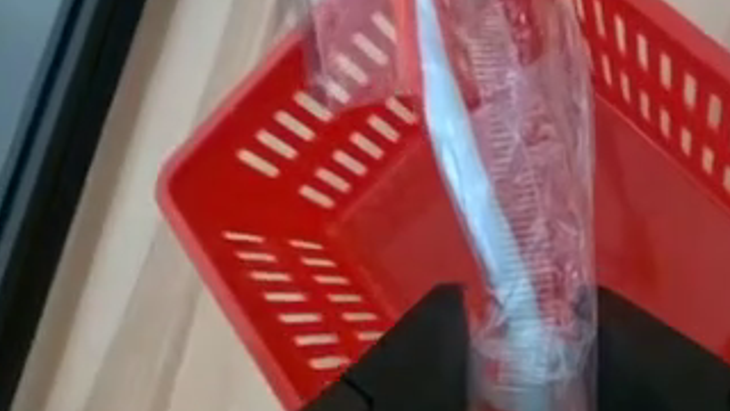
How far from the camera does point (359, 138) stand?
20.8 centimetres

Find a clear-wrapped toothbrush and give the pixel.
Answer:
(484,167)

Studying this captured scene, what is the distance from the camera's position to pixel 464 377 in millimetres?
97

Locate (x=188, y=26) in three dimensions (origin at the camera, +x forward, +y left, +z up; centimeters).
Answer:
(28.3, 6.4, 6.6)

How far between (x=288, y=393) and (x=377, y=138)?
8.1 cm

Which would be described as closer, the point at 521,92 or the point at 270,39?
the point at 521,92

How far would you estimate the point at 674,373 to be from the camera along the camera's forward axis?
0.072 m

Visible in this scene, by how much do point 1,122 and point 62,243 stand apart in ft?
4.356

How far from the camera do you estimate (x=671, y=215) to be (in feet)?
0.590

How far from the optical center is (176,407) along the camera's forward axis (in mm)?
244

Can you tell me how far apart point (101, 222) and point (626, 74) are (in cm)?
19.4

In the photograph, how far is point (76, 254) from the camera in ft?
0.920

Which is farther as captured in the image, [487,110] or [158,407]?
[158,407]

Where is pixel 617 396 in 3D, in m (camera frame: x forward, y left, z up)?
(0.082, -0.029, -0.022)

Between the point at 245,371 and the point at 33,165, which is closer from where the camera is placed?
the point at 245,371

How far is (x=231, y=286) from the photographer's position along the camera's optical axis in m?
0.175

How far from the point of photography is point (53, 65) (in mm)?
283

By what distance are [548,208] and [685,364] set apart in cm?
3.9
